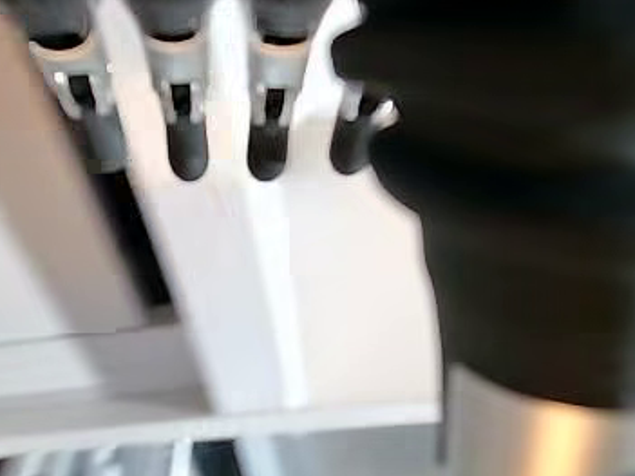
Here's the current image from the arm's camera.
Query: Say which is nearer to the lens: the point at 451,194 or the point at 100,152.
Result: The point at 451,194.
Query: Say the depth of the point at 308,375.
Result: 368 millimeters.
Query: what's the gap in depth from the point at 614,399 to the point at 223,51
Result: 152 millimeters.
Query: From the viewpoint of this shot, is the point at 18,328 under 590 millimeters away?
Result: Yes.
